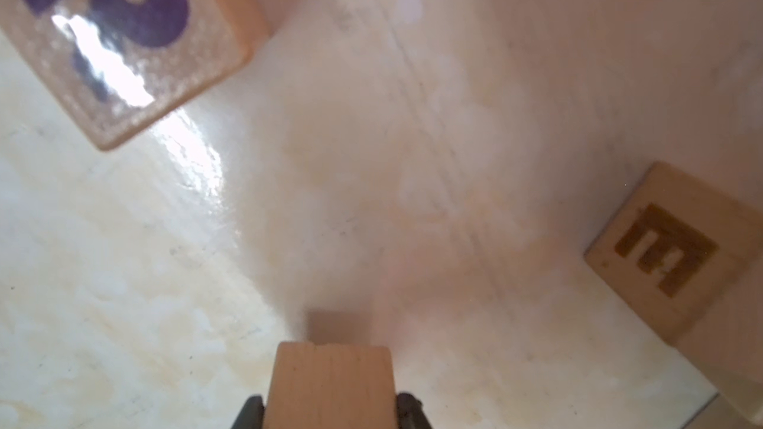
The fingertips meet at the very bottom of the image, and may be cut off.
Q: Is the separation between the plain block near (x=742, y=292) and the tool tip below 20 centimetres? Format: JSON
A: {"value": true}
